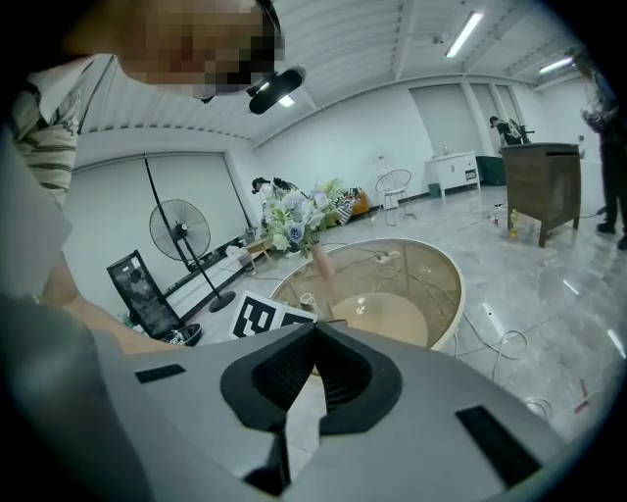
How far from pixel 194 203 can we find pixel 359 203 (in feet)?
9.914

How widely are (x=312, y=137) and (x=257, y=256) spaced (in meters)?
2.964

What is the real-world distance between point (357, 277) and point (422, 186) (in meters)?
3.348

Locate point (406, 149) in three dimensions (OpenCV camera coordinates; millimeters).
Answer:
(1937, -2139, 2509)

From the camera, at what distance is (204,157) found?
88.47 inches

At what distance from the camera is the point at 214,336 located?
3.441 ft

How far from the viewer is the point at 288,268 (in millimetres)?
1942

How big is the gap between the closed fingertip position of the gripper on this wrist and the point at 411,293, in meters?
0.591

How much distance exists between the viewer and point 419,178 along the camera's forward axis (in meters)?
2.675

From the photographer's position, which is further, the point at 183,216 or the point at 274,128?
the point at 274,128

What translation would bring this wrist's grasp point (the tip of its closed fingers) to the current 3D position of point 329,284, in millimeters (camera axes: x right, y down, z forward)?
(56, 66, 387)

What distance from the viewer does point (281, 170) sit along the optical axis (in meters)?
3.438

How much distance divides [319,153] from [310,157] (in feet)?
0.818

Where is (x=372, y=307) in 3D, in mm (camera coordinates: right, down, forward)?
(261, 261, 621)

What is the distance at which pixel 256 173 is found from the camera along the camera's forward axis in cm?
327.7

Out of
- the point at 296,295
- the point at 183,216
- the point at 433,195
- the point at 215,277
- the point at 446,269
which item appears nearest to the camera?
the point at 446,269

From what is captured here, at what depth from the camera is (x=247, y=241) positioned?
2802 millimetres

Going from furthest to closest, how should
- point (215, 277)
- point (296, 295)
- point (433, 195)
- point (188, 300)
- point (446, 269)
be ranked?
1. point (433, 195)
2. point (215, 277)
3. point (188, 300)
4. point (296, 295)
5. point (446, 269)

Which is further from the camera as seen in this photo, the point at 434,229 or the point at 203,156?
the point at 203,156

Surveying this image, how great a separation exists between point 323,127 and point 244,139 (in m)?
1.935

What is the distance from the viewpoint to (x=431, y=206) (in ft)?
6.863

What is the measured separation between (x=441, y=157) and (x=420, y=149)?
519 millimetres

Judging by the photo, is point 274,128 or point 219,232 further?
point 274,128

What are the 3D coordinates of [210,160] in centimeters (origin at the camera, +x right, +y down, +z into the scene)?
(-213.6, -182.3, 237.1)

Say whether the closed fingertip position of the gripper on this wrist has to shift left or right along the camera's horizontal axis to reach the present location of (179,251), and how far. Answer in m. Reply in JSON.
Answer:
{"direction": "left", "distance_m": 1.587}

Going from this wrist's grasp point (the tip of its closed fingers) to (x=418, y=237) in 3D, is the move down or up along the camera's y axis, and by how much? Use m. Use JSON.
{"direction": "up", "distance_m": 0.179}

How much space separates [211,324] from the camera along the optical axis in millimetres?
1267
